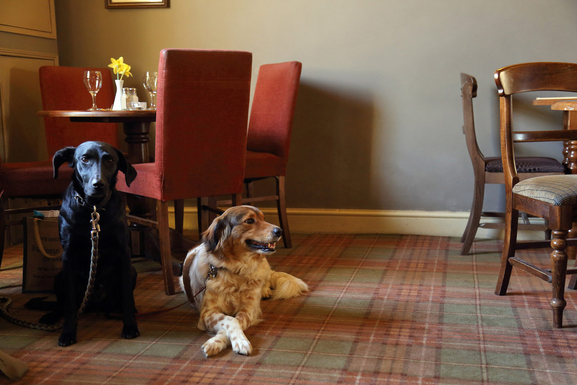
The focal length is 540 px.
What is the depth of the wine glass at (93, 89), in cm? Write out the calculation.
Endpoints: (92, 70), (92, 110)
Real size ~ 21.7 cm
Size in the image = 110 - 70 = 40 px
Depth = focal length * real size / size in the image = 540 * 21.7 / 40 = 292.9 cm
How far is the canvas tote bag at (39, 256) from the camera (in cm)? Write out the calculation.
Endpoints: (44, 211), (43, 293)
Real size ~ 38.9 cm
Size in the image = sqrt((44 - 43)**2 + (293 - 211)**2) = 82 px
Depth = focal length * real size / size in the image = 540 * 38.9 / 82 = 256.2 cm
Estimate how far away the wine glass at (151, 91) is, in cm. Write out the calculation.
Endpoints: (150, 71), (149, 107)
Real size ~ 22.1 cm
Size in the image = sqrt((150 - 149)**2 + (107 - 71)**2) = 36 px
Depth = focal length * real size / size in the image = 540 * 22.1 / 36 = 331.5 cm
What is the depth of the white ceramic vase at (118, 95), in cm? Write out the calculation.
Endpoints: (119, 79), (116, 110)
Real size ~ 18.3 cm
Size in the image = sqrt((119 - 116)**2 + (110 - 79)**2) = 31 px
Depth = focal length * real size / size in the image = 540 * 18.3 / 31 = 318.8 cm
